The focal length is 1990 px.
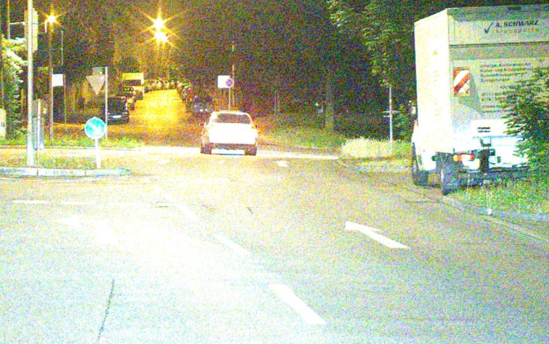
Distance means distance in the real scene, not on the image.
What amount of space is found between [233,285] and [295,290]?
0.64m

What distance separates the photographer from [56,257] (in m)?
19.2

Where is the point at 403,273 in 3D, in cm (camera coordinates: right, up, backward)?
(117, -92, -1829)

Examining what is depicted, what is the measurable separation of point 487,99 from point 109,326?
737 inches

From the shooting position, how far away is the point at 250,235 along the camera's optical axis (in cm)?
2266

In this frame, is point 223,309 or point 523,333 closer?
point 523,333

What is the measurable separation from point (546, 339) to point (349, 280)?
424 cm

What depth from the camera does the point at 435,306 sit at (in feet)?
50.8

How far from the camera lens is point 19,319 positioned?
1402cm

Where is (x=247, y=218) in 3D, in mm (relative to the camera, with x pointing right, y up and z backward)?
(-351, -614, -26197)

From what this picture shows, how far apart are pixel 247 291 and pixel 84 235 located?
236 inches

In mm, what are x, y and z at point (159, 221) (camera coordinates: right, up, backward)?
(-1447, -619, -25072)

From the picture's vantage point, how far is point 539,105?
97.1 feet

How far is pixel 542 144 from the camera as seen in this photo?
31.8 m

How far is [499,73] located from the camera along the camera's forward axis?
31.7 metres

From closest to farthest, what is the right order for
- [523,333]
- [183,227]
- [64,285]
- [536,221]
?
[523,333], [64,285], [183,227], [536,221]

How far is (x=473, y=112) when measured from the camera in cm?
3173

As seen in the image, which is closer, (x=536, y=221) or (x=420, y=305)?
(x=420, y=305)

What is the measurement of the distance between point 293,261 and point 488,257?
244 centimetres

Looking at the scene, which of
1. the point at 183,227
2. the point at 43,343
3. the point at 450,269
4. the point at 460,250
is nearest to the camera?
the point at 43,343

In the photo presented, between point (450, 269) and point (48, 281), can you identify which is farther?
point (450, 269)

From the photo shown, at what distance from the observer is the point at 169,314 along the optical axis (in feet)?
47.7

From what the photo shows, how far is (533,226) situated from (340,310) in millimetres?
10556
